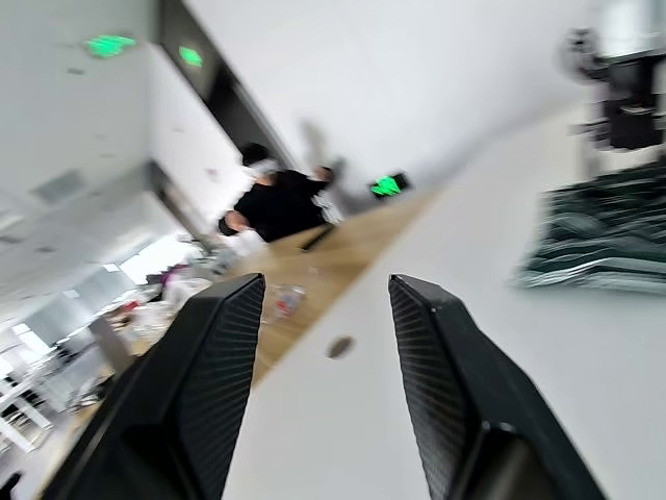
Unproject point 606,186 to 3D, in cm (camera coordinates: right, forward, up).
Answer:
(37.1, 43.2, 11.1)

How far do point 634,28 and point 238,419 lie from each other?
43.6cm

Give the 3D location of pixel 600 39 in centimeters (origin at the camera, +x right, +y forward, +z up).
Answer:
(26.0, 30.2, 22.4)

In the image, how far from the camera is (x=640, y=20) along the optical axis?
26.9 centimetres

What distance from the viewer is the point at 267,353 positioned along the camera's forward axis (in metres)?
0.671

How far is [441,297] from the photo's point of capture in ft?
0.238

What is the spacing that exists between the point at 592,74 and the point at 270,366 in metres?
0.627

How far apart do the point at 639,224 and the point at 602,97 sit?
14.0 cm

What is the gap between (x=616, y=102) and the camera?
1.033 feet

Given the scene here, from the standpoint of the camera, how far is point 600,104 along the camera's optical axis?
1.076 feet

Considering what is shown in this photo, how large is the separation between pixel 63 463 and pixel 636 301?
1.274 ft

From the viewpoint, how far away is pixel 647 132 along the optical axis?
1.014 feet

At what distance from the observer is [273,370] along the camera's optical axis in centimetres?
59.2

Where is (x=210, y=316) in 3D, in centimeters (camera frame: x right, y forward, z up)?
(-2.7, 6.7, -1.0)

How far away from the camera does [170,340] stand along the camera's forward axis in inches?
2.44

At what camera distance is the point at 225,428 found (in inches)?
2.70

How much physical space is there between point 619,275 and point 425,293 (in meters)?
0.337
